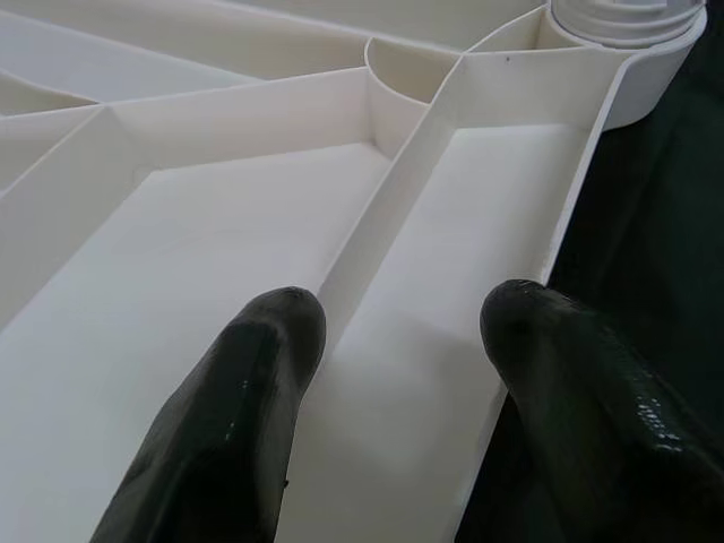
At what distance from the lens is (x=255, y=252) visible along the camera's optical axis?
164 millimetres

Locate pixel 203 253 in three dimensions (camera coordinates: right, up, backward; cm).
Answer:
(-6.0, 0.6, -17.0)

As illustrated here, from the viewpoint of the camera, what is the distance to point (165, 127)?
17.7 cm

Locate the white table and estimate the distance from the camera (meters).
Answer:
(226, 226), 0.175 meters

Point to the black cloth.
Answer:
[666,226]

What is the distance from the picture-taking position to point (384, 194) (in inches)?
5.99

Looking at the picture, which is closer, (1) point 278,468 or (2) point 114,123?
(1) point 278,468

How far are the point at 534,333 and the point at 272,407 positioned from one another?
0.045 m

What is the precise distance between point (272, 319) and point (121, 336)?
0.329 feet

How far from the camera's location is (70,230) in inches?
6.84

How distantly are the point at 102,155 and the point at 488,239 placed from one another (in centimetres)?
14.4

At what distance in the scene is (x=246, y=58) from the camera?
0.700 feet

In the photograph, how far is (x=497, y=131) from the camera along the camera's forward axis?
18.1 cm

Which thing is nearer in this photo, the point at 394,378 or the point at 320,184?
the point at 394,378

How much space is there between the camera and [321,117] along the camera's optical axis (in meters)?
0.173

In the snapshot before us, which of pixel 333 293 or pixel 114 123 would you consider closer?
pixel 333 293

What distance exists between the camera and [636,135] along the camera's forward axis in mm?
178

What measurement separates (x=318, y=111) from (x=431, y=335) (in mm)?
94

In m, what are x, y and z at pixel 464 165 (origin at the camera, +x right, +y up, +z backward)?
(0.037, 0.041, -0.177)
